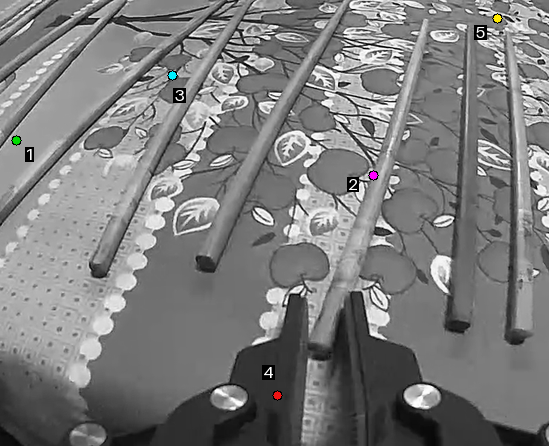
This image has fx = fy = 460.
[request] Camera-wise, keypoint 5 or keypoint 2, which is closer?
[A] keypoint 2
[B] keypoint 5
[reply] A
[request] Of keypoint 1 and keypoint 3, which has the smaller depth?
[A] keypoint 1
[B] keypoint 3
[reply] A
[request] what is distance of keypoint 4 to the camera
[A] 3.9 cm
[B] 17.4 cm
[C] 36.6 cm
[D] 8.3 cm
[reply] D
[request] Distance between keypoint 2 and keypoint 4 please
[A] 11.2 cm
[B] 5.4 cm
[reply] A
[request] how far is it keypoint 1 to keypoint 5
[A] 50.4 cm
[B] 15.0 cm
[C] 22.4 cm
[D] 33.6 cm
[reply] D
